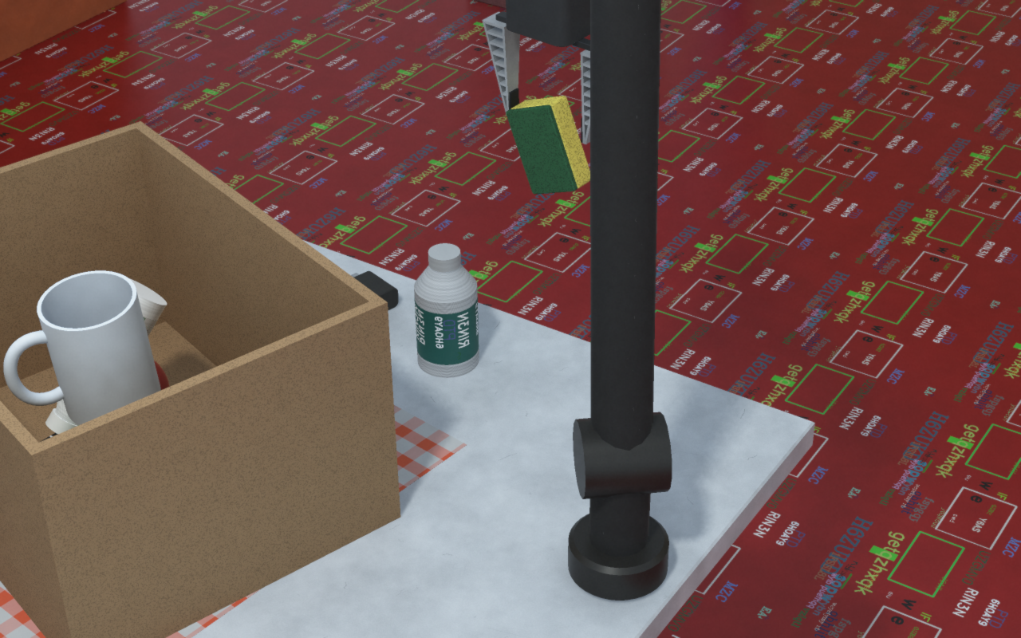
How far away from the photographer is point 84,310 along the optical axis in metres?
1.301

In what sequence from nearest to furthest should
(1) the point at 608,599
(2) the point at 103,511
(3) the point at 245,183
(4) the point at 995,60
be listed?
(2) the point at 103,511
(1) the point at 608,599
(3) the point at 245,183
(4) the point at 995,60

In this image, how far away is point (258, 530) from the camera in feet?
4.358

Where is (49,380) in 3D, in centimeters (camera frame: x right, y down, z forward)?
(-43.9, 5.8, 159.7)

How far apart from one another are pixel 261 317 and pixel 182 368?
0.163 meters

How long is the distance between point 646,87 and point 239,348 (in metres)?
0.564

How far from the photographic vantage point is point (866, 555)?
2299 mm

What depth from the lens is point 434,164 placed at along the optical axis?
3.233m

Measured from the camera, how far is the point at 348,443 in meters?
1.351

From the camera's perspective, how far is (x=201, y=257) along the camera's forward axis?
5.069 feet

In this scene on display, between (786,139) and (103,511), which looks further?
(786,139)

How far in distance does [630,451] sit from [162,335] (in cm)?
58.4

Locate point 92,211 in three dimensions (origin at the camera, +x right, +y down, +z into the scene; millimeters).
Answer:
(-391, -100, 1566)

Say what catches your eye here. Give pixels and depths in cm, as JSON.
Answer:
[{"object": "mug", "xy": [92, 353], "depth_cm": 124.1}, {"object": "sponge", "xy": [549, 145], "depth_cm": 157.3}]

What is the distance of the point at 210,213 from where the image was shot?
1493 mm

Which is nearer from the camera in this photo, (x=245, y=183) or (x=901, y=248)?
(x=901, y=248)

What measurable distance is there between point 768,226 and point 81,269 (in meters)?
1.690

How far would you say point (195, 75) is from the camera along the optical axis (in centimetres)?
357.1
